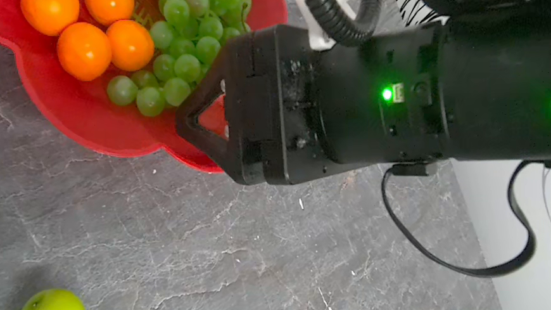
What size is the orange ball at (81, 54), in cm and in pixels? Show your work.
True size ~ 3.2 cm
Edges: (69, 73), (99, 28)
Apparent size = sqrt((99 - 69)**2 + (73 - 28)**2) = 54 px
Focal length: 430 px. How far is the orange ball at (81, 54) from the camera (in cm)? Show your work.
Distance = focal length * true size / apparent size = 430 * 3.2 / 54 = 25.5 cm
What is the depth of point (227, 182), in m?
0.339
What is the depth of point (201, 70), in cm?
30.7
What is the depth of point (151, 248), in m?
0.280
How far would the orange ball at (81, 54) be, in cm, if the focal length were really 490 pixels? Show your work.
Distance = focal length * true size / apparent size = 490 * 3.2 / 54 = 29.0 cm
